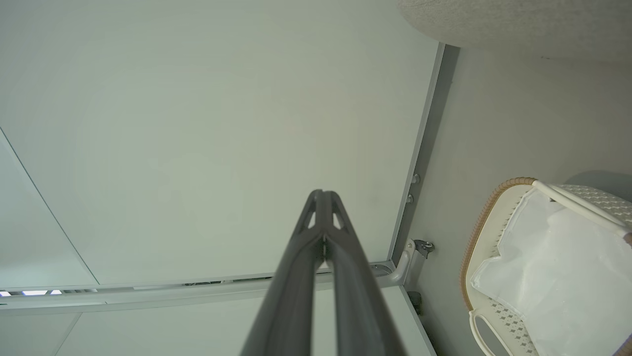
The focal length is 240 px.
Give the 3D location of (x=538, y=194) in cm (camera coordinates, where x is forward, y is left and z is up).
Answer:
(36.7, -34.8, -2.6)

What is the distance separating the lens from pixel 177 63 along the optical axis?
0.578 meters

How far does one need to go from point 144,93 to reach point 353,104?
54.4 cm

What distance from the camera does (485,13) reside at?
0.209 meters

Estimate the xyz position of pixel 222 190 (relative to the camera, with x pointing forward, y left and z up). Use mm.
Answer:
(759, 293, -40)

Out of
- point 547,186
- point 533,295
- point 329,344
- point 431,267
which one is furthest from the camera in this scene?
point 431,267

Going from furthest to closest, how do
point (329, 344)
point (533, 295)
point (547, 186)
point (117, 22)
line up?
point (329, 344) > point (117, 22) > point (533, 295) > point (547, 186)

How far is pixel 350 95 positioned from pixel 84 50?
65.2 centimetres

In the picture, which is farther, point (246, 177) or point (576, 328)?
point (246, 177)

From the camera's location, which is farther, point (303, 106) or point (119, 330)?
point (119, 330)

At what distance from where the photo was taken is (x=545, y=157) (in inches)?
17.35

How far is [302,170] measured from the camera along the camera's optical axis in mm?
767

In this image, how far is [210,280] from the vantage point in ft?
3.116

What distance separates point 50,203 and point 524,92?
4.160ft

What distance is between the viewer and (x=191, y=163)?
70.1 cm

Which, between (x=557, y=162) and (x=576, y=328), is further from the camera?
(x=557, y=162)

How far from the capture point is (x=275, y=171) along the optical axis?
756mm

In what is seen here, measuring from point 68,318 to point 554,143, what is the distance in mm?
1397

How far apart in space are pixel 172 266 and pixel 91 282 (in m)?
0.302

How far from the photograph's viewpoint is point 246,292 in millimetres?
861

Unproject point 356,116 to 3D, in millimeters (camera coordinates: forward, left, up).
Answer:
(701, -117, 175)

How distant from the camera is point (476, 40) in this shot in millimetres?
266

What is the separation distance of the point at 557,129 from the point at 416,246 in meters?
0.519
